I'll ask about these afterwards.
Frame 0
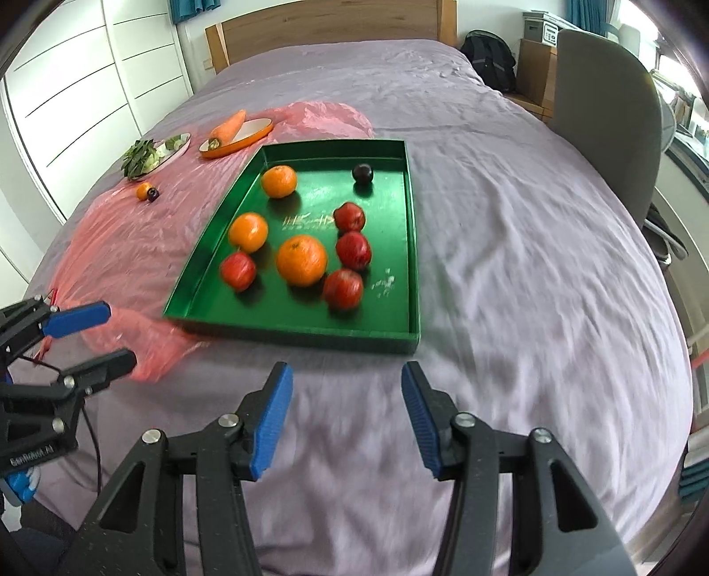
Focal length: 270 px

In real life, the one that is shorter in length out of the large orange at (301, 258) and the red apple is the red apple.
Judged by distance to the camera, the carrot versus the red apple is farther.
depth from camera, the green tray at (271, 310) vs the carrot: closer
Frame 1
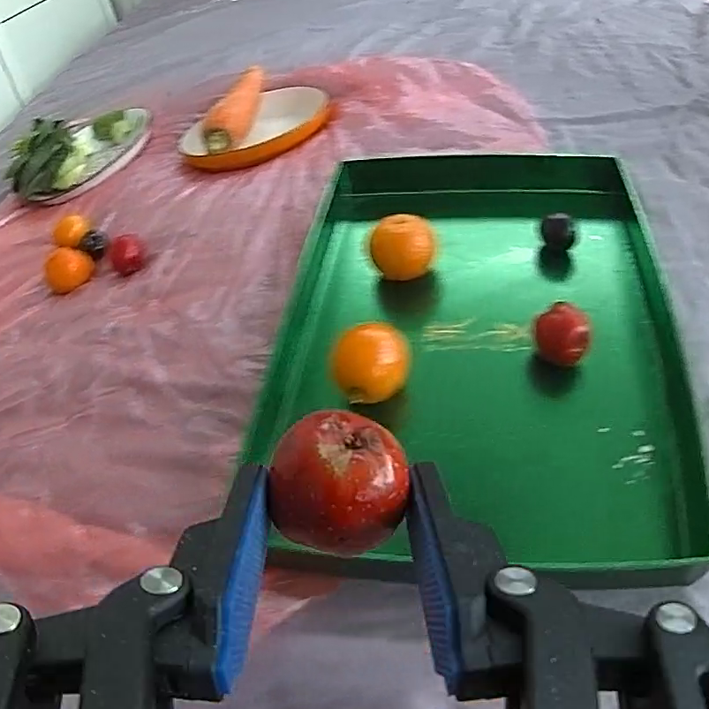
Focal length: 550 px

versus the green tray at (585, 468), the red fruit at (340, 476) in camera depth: closer
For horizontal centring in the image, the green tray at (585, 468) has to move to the left.
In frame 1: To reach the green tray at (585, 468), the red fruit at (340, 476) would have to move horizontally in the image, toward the right.
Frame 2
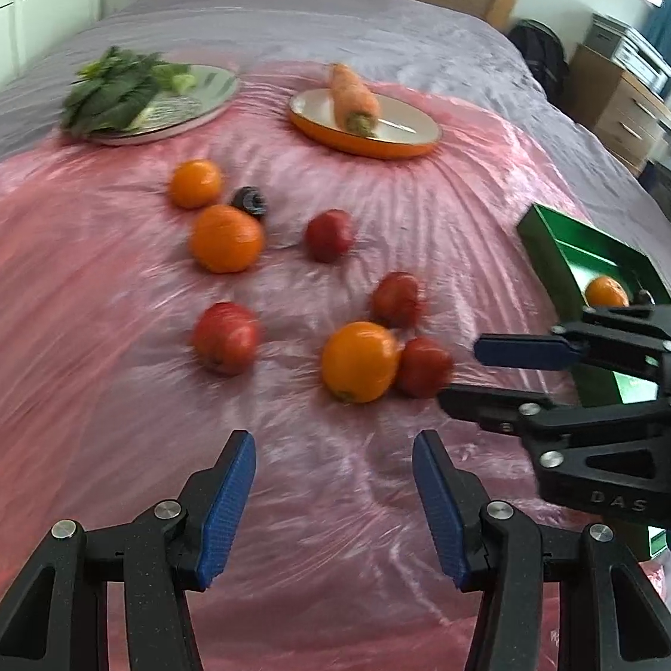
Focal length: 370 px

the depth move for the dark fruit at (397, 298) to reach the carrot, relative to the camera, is farther
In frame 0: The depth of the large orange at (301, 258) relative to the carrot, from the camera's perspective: closer.
